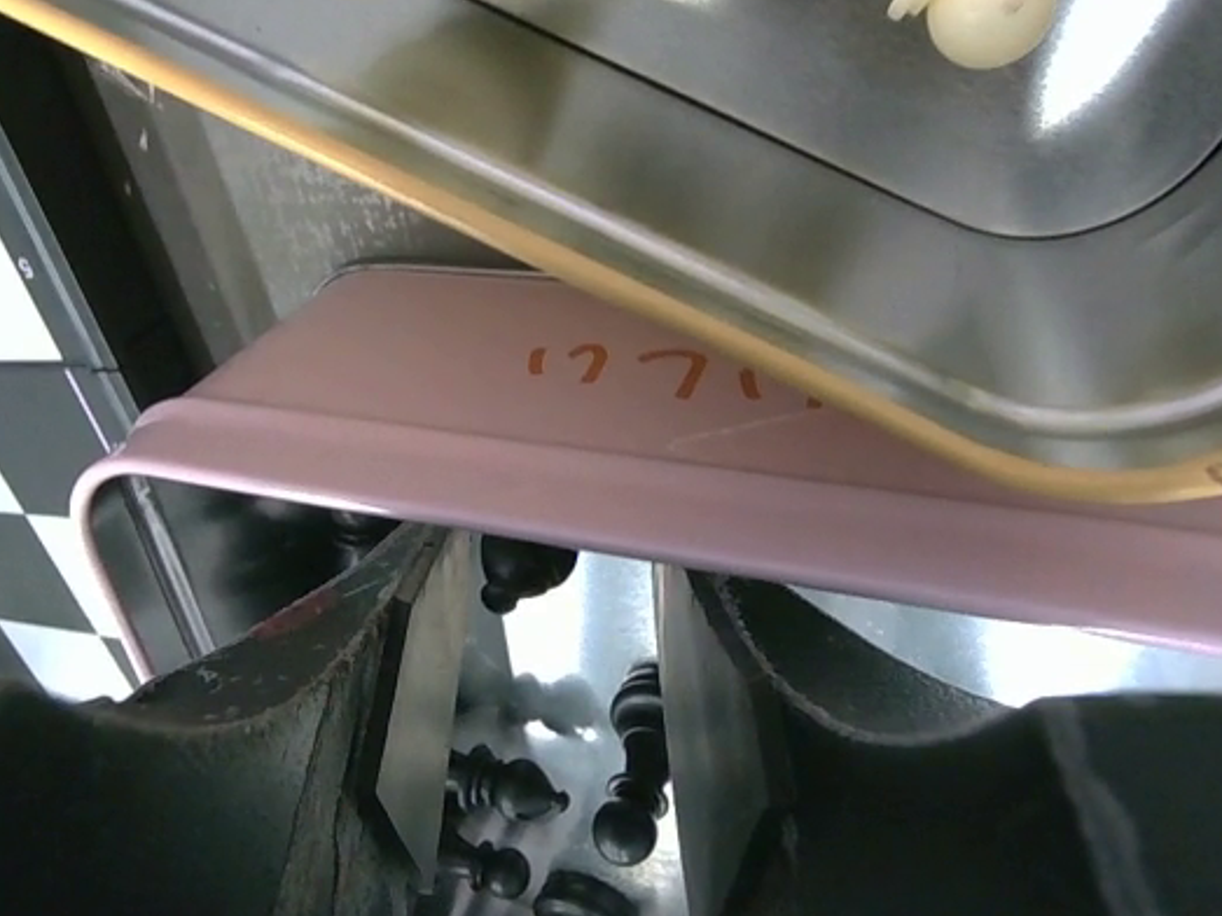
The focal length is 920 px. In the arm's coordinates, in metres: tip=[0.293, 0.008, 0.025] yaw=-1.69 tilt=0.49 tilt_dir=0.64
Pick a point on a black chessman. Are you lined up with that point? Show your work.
Black chessman: pixel (639, 800)
Spot straight below the gripper: (561, 505)
Gap right in the image ≈ 0.020 m
Gap up in the image ≈ -0.048 m
Image right, in the arm's axes = (cos(yaw), sin(yaw)) = (cos(-1.69), sin(-1.69)) = (-0.119, -0.993)
Image up, in the arm's axes = (-sin(yaw), cos(yaw)) = (0.993, -0.119)
Move = gap right * image right + gap up * image up = 0.020 * (-0.119, -0.993) + (-0.048) * (0.993, -0.119) = (-0.050, -0.014) m
Target = tip + move = (0.293, 0.008) + (-0.050, -0.014) = (0.243, -0.006) m
Length of the move = sqrt((-0.050)^2 + (-0.014)^2) = 0.052 m
Lined up (within 0.02 m)? 0.052 >= 0.02, so no
